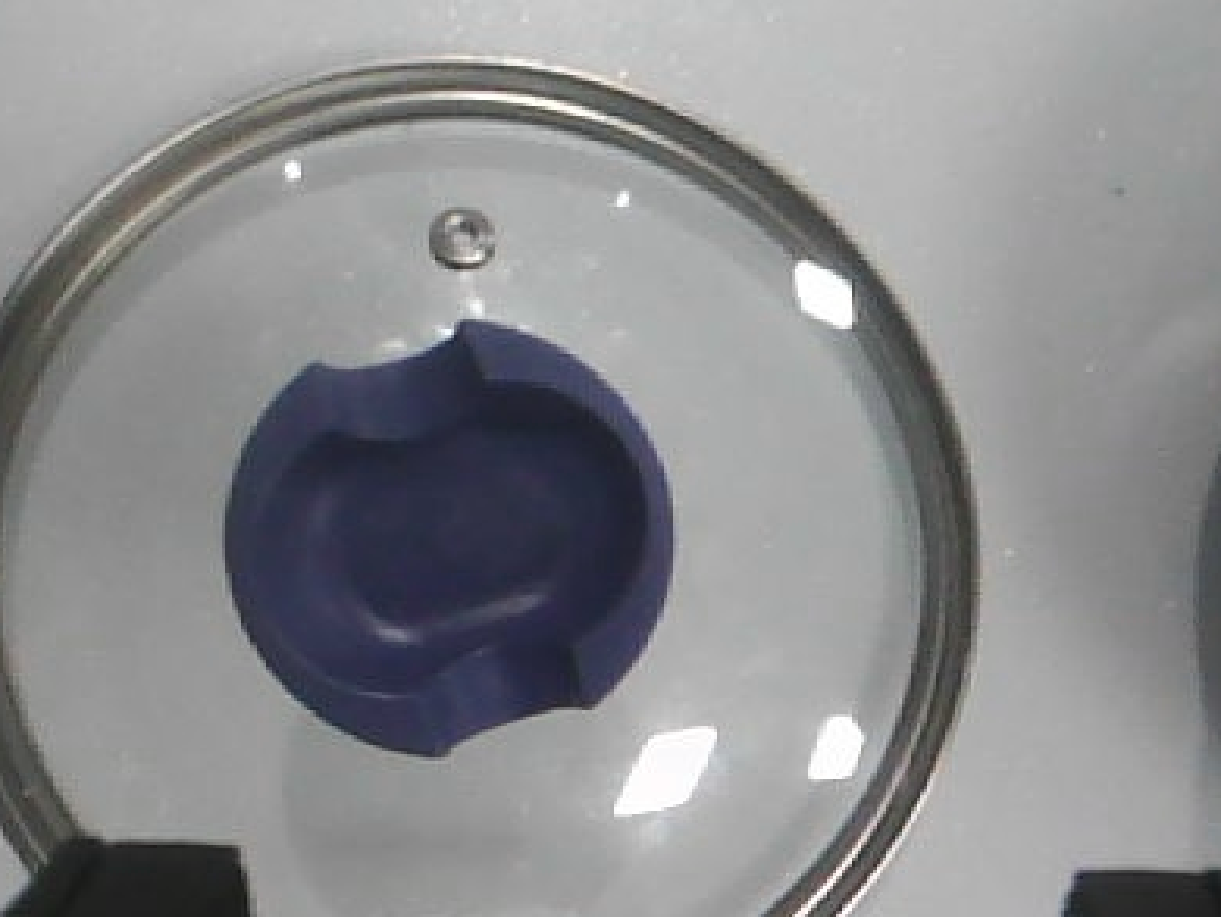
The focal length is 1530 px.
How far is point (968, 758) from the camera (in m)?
0.275
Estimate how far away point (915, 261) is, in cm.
27.9
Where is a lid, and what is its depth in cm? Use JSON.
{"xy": [521, 593], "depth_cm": 22.0}
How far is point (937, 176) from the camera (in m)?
0.280
